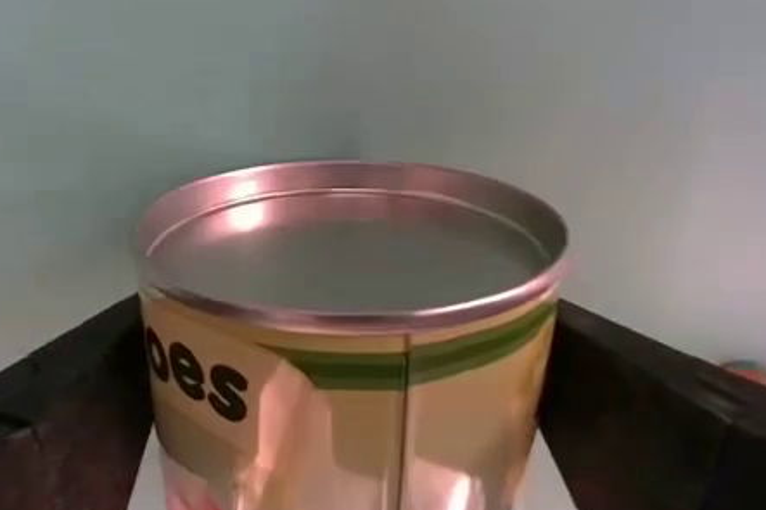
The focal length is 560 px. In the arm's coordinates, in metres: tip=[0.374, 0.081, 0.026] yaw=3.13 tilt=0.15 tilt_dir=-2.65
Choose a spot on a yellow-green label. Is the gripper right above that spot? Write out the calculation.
Yellow-green label: at (346, 353)
Spot straight below the gripper: (357, 314)
Error right in the picture ≈ -0.010 m
Error up in the picture ≈ 0.015 m (measured parallel to the ground, though from here the point appears below the landing spot)
Picture right, in the arm's axes = (cos(yaw), sin(yaw)) = (cos(3.13), sin(3.13)) = (-1.000, 0.012)
Picture up, in the arm's axes = (-sin(yaw), cos(yaw)) = (-0.012, -1.000)
Move = error right × picture right + error up × picture up = -0.010 × (-1.000, 0.012) + 0.015 × (-0.012, -1.000) = (0.010, -0.015) m
Goal = tip + move = (0.374, 0.081) + (0.010, -0.015) = (0.384, 0.066) m
Distance to move = √(0.010² + (-0.015)²) = 0.018 m
Lined up (within 0.02 m)? 0.018 < 0.02, so yes
